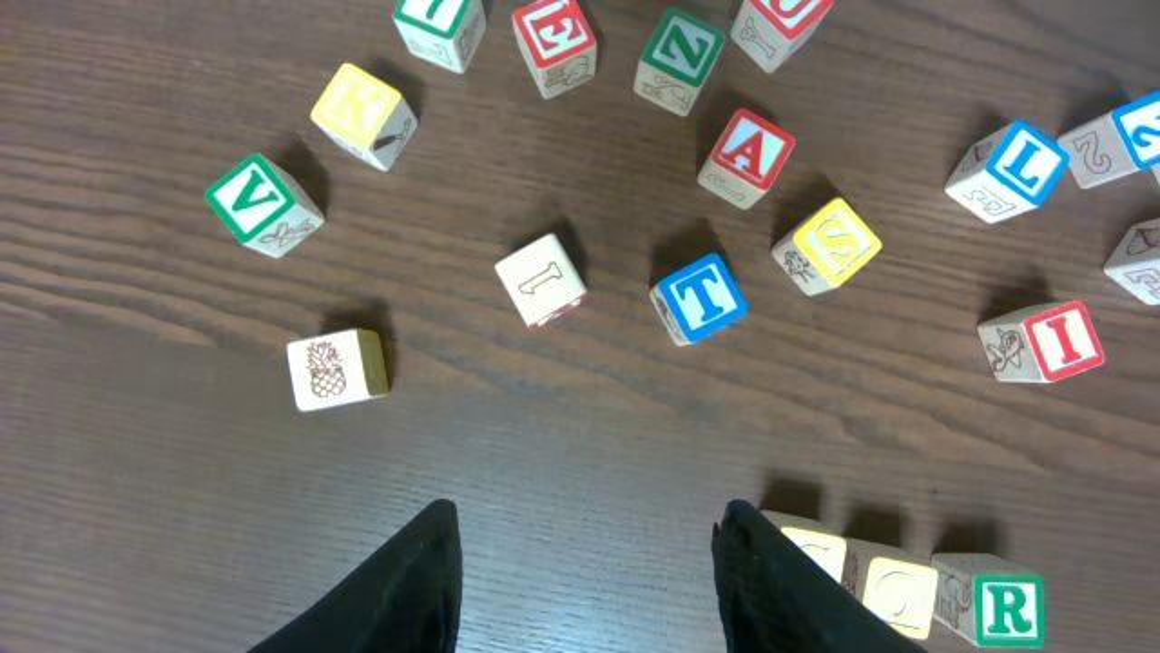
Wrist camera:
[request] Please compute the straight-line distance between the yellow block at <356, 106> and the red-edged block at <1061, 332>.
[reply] ~12.8 inches
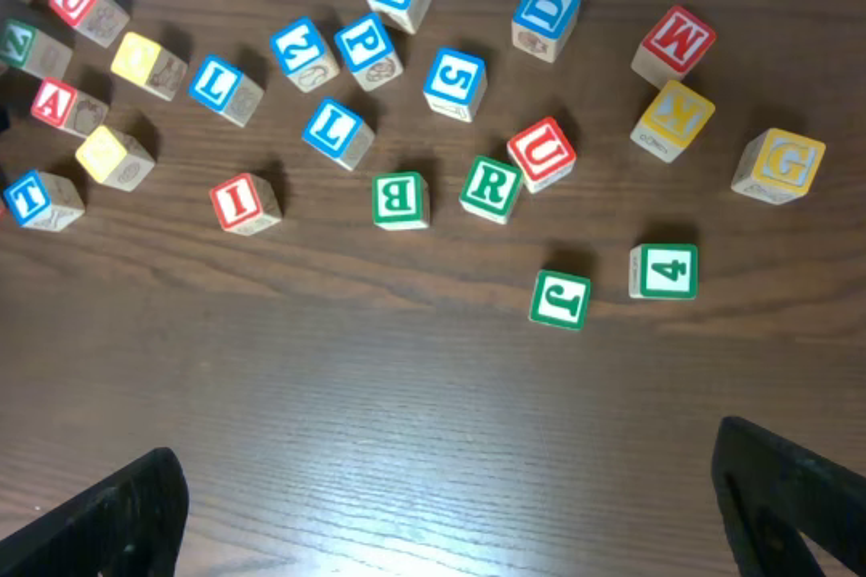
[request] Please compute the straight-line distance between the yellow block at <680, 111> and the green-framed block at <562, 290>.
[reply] ~4.7 inches
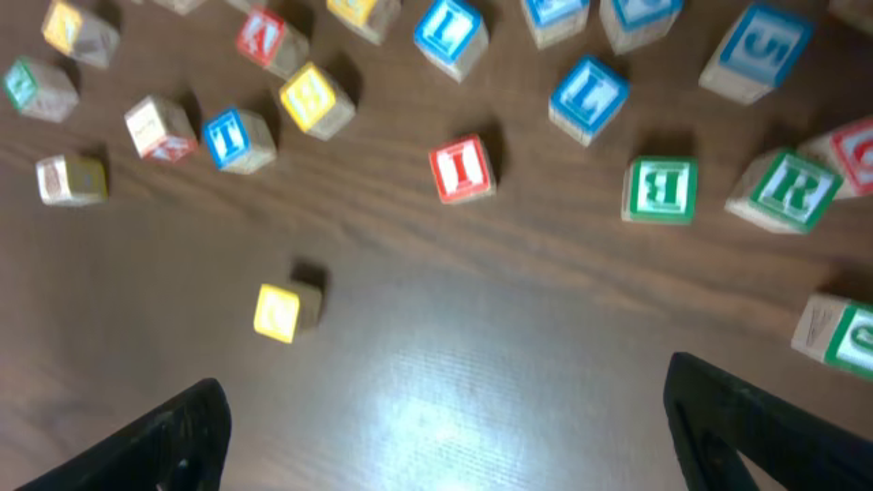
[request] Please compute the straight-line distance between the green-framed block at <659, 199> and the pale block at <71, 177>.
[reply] ~16.1 inches
